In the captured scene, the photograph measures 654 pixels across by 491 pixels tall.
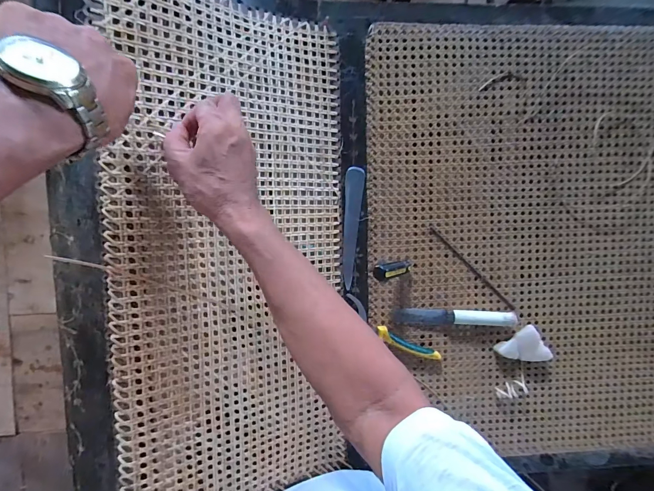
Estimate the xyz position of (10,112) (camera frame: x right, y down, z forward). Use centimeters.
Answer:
(-17.7, -7.5, 18.4)

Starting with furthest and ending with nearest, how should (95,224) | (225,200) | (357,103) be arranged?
(357,103) → (95,224) → (225,200)

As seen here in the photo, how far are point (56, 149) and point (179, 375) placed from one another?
29.5cm

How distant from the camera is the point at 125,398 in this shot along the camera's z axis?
369 mm

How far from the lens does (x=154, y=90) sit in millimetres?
371

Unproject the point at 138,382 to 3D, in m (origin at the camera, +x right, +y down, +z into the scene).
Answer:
(-0.215, 0.156, 0.375)

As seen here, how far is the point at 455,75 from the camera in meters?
0.50

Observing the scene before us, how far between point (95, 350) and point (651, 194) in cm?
82.0

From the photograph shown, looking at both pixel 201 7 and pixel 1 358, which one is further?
pixel 1 358

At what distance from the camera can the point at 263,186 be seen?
0.45 metres

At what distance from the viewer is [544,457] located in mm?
541

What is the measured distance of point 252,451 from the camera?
461 millimetres

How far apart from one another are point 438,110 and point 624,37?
31.6cm

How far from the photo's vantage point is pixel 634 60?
51.3cm

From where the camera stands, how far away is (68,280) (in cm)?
35.8

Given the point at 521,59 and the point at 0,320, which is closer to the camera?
the point at 521,59

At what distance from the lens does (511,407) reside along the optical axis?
0.53m

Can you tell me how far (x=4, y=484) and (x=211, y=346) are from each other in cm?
146.2

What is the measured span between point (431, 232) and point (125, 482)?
508 mm

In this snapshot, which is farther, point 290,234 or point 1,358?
point 1,358

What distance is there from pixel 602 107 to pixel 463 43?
24.3 centimetres

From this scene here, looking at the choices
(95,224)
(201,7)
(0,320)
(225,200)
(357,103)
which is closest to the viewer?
(225,200)

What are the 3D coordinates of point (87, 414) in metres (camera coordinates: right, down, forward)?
(-0.268, 0.189, 0.368)
